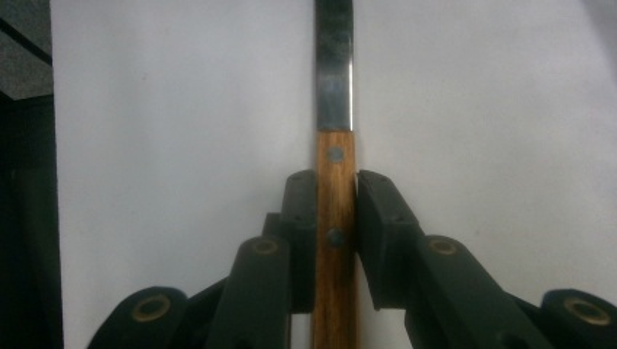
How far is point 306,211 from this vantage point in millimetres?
74

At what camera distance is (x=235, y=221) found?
111 millimetres

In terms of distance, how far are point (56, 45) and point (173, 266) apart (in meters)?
0.10

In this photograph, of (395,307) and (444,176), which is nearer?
(395,307)

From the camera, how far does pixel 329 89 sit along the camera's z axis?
0.11 meters

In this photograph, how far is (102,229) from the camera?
11.1 centimetres

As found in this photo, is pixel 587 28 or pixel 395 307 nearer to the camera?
pixel 395 307

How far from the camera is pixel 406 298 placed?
71 millimetres

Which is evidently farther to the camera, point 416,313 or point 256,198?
point 256,198

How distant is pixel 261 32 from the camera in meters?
0.13

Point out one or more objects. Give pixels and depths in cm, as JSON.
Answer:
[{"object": "wooden handle", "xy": [335, 156], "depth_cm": 9.1}]

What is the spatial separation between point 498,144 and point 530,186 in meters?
0.02

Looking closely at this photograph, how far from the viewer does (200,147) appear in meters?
0.12

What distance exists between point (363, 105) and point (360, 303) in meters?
0.07

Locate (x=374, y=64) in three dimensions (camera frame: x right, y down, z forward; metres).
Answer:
(0.027, -0.044, 0.126)

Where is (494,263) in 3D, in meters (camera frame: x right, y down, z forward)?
(0.064, 0.031, 0.109)

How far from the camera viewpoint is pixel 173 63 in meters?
0.12

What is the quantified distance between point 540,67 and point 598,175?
47 mm
